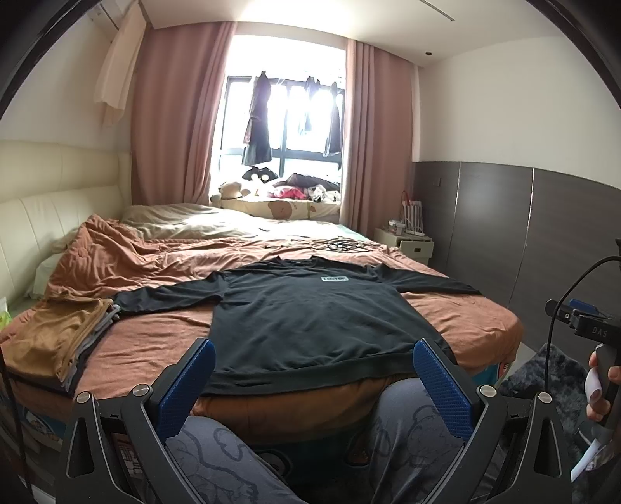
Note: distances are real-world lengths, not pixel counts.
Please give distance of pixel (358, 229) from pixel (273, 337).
Just about 1.80 m.
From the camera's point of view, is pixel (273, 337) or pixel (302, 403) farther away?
That would be pixel (273, 337).
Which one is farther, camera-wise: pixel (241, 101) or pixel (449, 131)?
Pixel (241, 101) is the more distant one.
